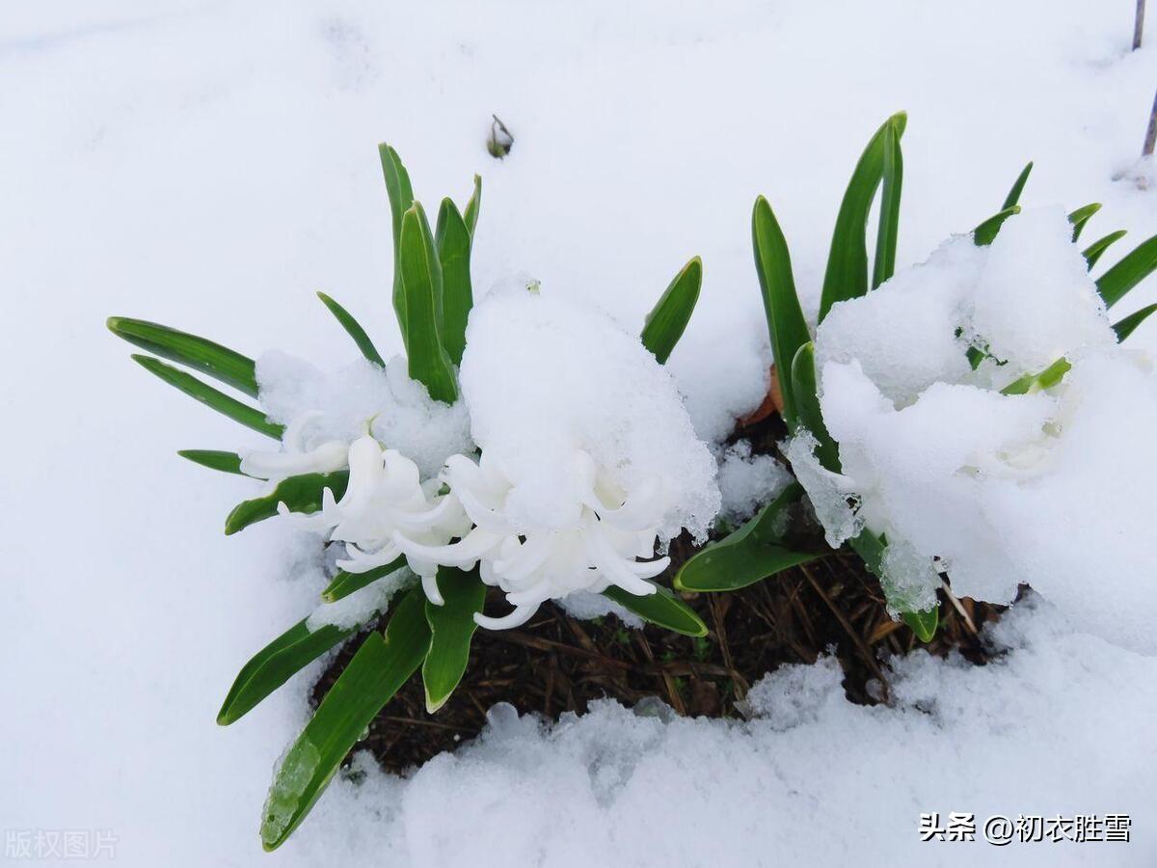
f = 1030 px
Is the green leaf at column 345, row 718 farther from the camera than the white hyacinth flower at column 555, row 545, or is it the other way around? The more distant is the green leaf.
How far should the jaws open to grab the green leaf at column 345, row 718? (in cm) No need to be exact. About 2 cm, judging by the image.
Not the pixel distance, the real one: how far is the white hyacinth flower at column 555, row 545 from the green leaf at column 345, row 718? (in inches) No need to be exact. approx 5 in
